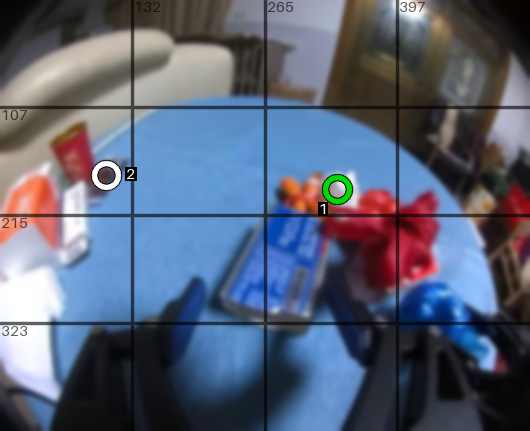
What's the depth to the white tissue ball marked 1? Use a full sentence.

In camera coordinates, the white tissue ball marked 1 has a depth of 8 in.

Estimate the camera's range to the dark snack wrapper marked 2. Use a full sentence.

The dark snack wrapper marked 2 sits 9 in from the camera.

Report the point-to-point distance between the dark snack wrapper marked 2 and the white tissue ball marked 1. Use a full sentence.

As the crow flies, the dark snack wrapper marked 2 to the white tissue ball marked 1 is 12 in.

